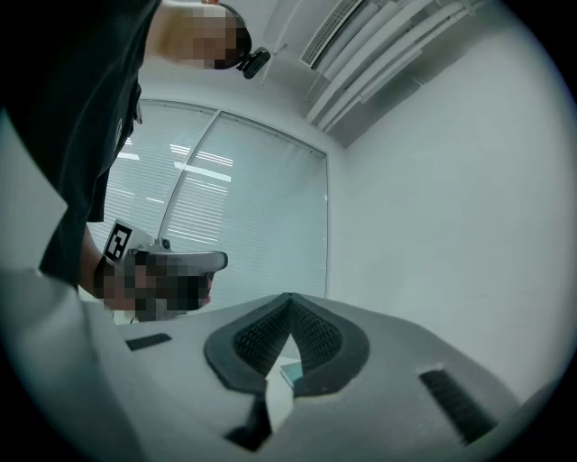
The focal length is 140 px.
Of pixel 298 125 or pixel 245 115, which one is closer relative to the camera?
pixel 245 115

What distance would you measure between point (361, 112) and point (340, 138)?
1.673ft

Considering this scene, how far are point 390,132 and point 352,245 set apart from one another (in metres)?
1.154

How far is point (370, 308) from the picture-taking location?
771 mm

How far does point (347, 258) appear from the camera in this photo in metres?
1.041

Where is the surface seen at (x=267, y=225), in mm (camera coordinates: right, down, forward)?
(-137, -22, 853)

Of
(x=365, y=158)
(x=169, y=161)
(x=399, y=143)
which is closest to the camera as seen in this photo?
(x=169, y=161)

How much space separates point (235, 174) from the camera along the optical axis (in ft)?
2.812

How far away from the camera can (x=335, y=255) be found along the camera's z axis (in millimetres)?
995

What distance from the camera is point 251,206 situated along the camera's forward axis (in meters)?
0.845

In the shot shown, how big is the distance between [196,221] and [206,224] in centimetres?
5.5

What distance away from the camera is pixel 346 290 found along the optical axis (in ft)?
3.123

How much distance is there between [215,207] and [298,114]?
61.55 inches

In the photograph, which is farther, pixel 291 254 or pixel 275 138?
pixel 275 138

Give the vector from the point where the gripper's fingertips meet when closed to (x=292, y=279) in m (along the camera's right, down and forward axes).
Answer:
(0.030, 0.264, 0.713)

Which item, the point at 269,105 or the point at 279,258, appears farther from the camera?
the point at 269,105

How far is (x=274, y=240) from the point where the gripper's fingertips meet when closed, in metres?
0.742

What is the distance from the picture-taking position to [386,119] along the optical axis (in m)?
1.005

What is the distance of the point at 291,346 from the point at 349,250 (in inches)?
32.76

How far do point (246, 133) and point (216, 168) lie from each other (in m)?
0.469

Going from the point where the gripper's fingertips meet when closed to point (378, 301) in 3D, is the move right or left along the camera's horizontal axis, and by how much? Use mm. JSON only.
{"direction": "right", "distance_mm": 601}

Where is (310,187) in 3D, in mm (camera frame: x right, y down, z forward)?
(182, -347, 1105)

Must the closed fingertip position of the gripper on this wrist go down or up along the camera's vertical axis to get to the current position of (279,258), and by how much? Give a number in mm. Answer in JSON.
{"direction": "down", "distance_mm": 131}

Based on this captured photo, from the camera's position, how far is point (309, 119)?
139.2 cm

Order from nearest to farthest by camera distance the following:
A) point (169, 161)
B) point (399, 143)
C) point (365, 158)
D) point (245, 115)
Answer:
point (169, 161)
point (399, 143)
point (245, 115)
point (365, 158)

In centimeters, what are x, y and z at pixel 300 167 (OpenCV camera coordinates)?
(10.3, -53.7, 113.1)

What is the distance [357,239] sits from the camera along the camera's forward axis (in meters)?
1.079
